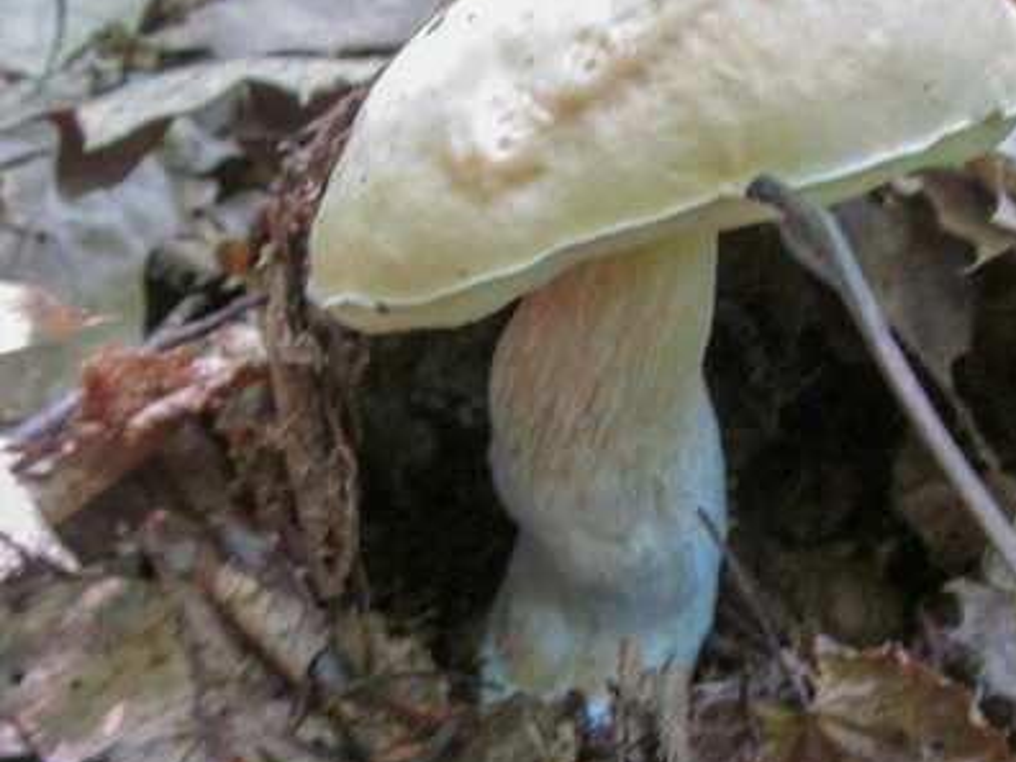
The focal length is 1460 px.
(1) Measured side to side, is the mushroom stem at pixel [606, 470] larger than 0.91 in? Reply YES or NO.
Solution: YES
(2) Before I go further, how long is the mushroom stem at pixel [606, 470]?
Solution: It comes to about 2.7 in.
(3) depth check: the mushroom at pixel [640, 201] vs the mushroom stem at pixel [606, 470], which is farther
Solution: The mushroom stem is deeper.
